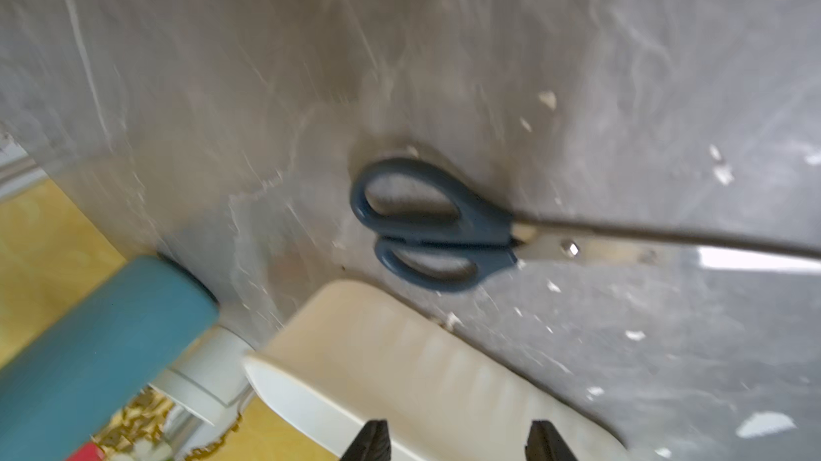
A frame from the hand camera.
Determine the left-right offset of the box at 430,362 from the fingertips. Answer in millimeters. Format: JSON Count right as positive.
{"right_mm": -13}
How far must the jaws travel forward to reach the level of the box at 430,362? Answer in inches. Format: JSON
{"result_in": 3.0}
